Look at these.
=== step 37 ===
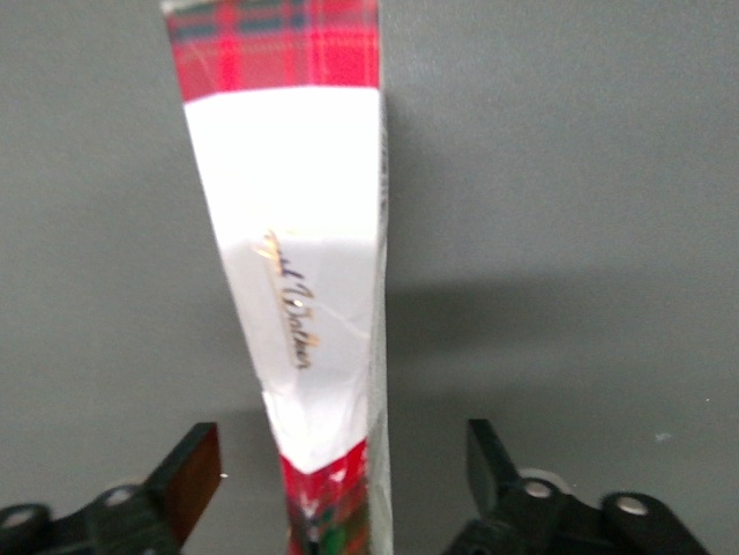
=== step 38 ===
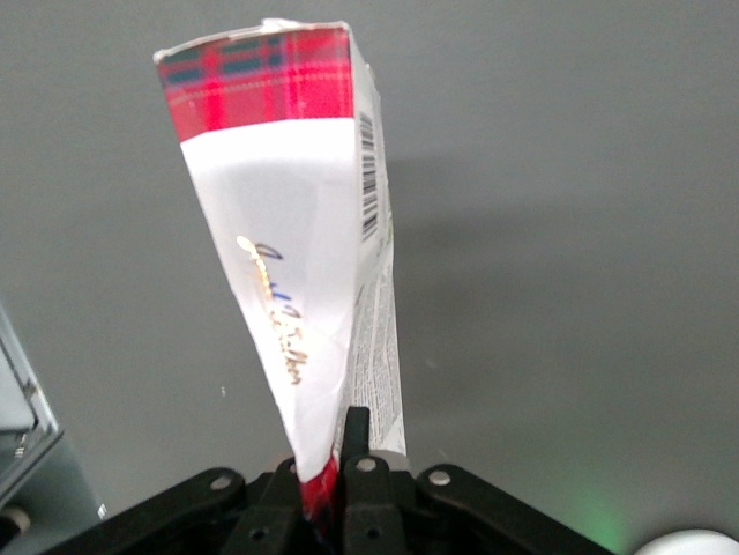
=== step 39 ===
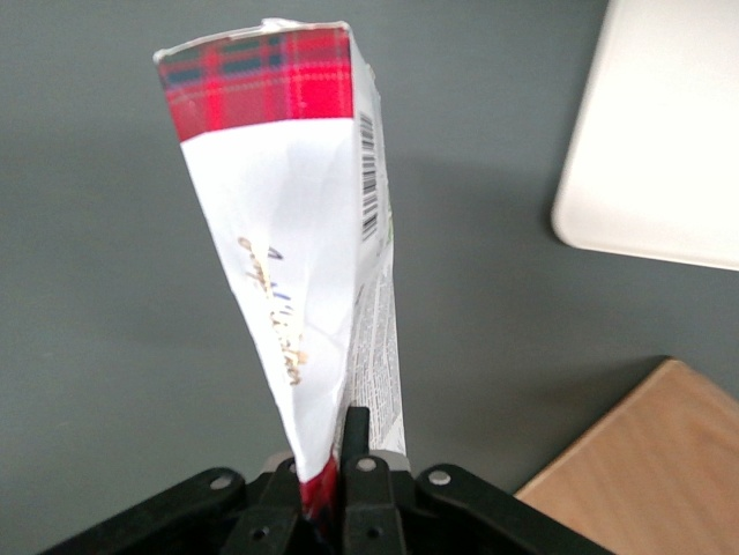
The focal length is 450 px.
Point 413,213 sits 45.0 centimetres from the camera.
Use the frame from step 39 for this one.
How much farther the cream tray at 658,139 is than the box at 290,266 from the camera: 30.0 centimetres.
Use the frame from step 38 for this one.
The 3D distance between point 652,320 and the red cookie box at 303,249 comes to 44.3 centimetres.
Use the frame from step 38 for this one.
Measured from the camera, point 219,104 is 9.0 centimetres away.
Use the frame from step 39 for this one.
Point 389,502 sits 9.6 centimetres from the camera.
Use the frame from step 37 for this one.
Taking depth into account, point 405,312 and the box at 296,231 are 12.0 centimetres apart.
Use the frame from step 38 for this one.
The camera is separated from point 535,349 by 44.3 centimetres.
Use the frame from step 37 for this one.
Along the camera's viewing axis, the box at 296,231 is 8.9 centimetres out.
